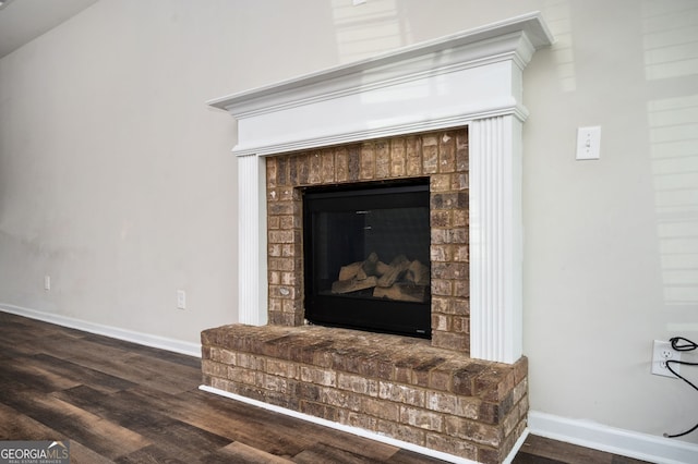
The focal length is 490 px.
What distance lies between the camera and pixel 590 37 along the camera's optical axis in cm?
175

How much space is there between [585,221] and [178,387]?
1.99 m

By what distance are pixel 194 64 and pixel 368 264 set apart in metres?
1.73

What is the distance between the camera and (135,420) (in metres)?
1.97

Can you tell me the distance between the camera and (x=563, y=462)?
5.31 ft

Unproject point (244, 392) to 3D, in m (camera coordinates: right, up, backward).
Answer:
(-0.48, -0.74, -2.26)

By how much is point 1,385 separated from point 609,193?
9.38 ft

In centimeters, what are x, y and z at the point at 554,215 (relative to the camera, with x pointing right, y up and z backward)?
(77, 6, -183)

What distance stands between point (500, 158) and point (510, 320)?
59 cm

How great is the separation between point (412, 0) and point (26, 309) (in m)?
4.38

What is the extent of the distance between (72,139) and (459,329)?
11.8ft

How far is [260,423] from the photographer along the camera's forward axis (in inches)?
77.5

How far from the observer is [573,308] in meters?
1.79

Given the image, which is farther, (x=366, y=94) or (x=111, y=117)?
(x=111, y=117)

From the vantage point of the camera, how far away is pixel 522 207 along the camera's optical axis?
6.19 ft

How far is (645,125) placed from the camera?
5.42 feet

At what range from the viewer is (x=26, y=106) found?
4594 mm

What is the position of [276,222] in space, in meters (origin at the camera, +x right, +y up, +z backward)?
(-0.38, 0.05, -2.55)

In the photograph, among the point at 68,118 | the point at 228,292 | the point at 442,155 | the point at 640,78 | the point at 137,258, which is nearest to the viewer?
the point at 640,78

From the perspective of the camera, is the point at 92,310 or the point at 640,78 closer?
the point at 640,78

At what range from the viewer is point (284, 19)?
8.53ft

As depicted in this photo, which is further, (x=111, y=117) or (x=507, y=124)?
(x=111, y=117)

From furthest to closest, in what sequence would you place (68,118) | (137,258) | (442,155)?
(68,118) → (137,258) → (442,155)
